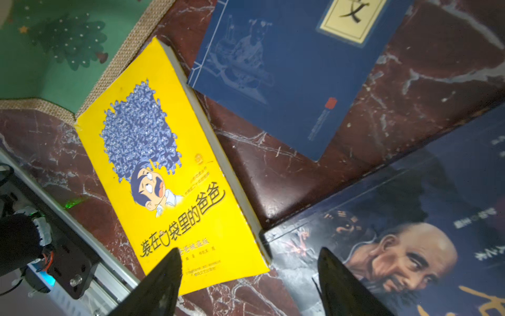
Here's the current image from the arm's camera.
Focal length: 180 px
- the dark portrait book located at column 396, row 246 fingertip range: 4.5 inches
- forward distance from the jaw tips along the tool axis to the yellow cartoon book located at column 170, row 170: 3.3 inches
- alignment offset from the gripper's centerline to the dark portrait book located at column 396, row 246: 4.3 inches to the right, 1.0 inches down
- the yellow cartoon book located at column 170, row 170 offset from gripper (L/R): 3.0 inches to the left
